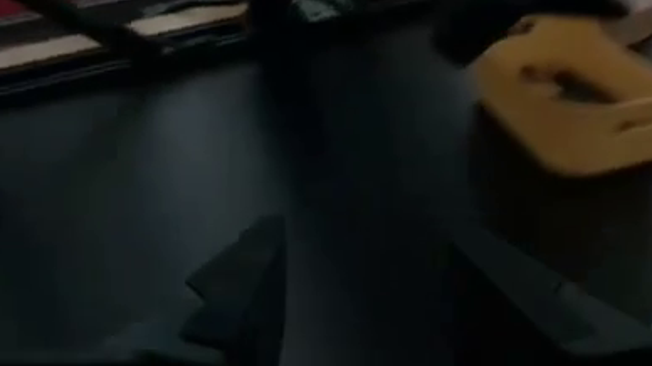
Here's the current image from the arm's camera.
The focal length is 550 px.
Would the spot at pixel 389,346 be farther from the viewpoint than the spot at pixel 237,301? Yep.
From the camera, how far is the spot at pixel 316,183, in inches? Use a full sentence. Measured from the camera, the spot at pixel 316,183 is 15.1 inches away.
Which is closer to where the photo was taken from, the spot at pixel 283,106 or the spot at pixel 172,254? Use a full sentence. Comparing how far the spot at pixel 283,106 and the spot at pixel 172,254 are from the camera, the nearer is the spot at pixel 172,254.
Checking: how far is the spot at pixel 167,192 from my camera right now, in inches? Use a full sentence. The distance from the camera to the spot at pixel 167,192 is 15.4 inches.
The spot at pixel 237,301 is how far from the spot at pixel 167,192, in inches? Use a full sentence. The Euclidean distance from the spot at pixel 167,192 to the spot at pixel 237,301 measures 13.3 inches.
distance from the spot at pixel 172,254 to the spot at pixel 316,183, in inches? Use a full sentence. A straight line from the spot at pixel 172,254 to the spot at pixel 316,183 would be 4.2 inches long.
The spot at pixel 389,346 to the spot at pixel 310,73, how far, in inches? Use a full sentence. Between the spot at pixel 389,346 and the spot at pixel 310,73, the distance is 12.0 inches.
